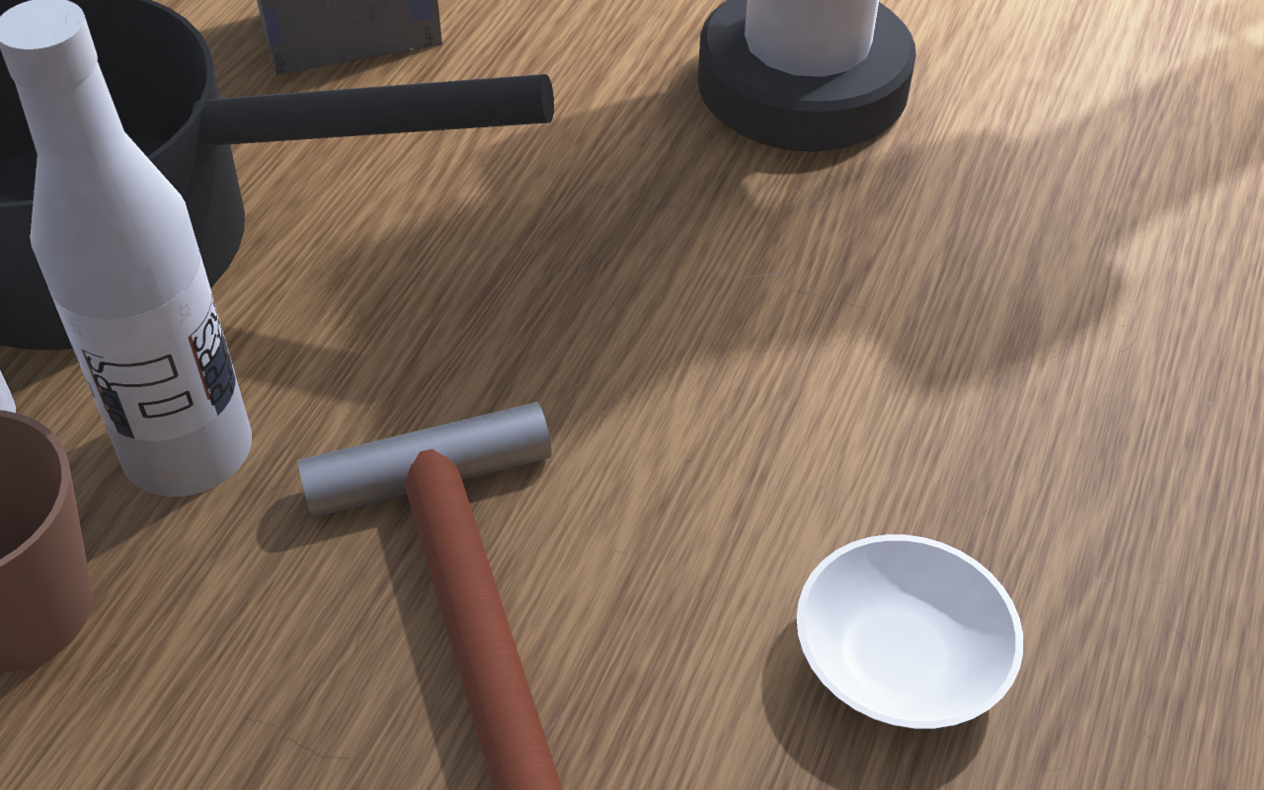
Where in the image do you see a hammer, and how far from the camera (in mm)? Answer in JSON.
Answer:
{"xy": [457, 563], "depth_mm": 605}

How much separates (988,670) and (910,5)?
1.585 feet

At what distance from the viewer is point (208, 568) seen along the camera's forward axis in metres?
0.63

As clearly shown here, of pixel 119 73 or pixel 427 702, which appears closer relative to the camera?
pixel 427 702

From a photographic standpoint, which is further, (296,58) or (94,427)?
(296,58)

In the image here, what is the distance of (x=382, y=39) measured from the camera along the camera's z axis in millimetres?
866

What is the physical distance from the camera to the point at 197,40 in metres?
0.73

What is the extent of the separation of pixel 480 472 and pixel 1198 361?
14.04 inches

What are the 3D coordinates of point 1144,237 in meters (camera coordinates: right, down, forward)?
(0.273, -0.084, 0.778)

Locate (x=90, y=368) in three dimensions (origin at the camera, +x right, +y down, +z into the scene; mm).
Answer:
(-223, -11, 600)

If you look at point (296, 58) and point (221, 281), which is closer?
point (221, 281)

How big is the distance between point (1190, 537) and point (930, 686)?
14.9 centimetres

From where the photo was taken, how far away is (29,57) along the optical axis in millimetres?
496

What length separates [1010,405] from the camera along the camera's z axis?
27.53 inches

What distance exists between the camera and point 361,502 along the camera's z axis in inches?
25.36

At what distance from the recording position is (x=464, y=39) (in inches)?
34.92

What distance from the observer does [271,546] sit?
2.102 ft

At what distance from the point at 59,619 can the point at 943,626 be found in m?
0.36
